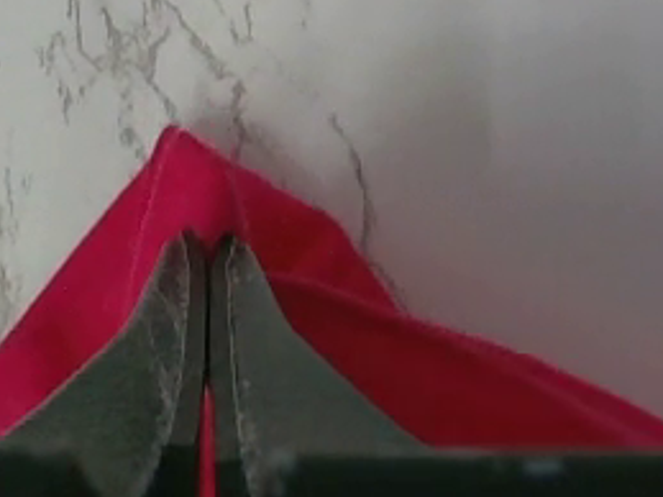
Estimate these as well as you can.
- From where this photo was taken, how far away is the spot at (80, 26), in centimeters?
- 22.3 centimeters
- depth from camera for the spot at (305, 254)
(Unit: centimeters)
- 19.1 centimeters
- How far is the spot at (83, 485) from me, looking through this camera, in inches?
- 1.6 inches
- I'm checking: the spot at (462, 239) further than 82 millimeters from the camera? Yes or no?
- yes
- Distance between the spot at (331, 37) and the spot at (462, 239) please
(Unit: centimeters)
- 4.7 centimeters
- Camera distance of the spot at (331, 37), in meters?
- 0.197 meters
